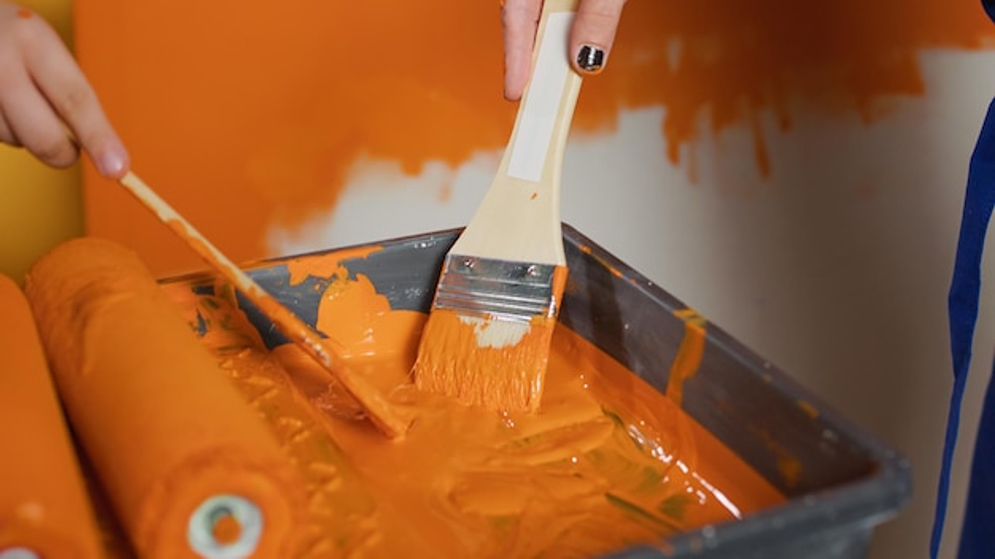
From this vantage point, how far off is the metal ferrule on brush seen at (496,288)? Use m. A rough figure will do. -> I'd say 0.75 m.
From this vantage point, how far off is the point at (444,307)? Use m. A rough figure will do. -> I'd say 0.75 m.
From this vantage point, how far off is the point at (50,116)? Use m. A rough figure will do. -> I'd say 0.64 m.
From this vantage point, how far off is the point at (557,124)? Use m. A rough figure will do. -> I'd say 0.76 m.
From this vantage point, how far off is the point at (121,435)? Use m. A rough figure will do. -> I'd say 0.61 m.
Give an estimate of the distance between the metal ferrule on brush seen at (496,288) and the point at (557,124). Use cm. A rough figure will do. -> My estimate is 8 cm.
